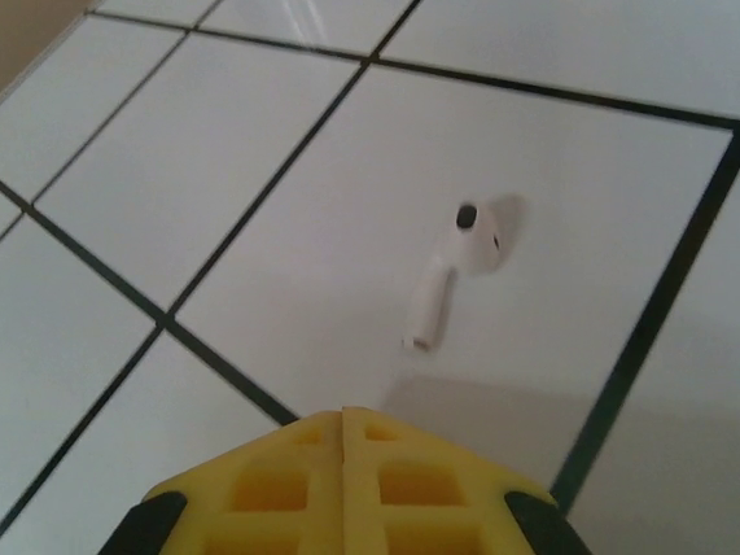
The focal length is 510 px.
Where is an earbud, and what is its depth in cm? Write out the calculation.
Pixel: (468, 249)
Edge pixels: (408, 346), (493, 214)
Size in pixels = √((493 - 408)² + (346 - 214)²) = 157 px
Physical size ≈ 3.3 cm
Depth = focal length · physical size / size in pixels = 510 · 3.3 / 157 = 10.7 cm
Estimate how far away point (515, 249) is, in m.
0.109
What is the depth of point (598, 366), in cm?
9.1
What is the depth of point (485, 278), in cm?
10.8
